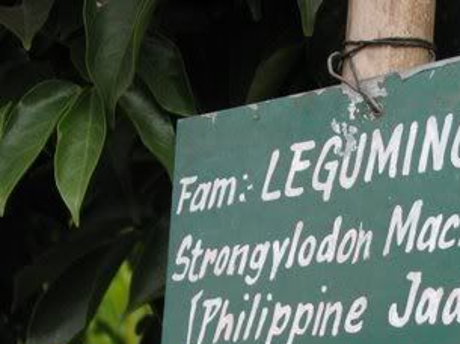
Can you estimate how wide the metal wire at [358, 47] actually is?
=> 0.06 meters
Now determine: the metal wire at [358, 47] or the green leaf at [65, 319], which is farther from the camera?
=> the green leaf
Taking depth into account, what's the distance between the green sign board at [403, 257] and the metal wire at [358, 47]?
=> 0.17 meters
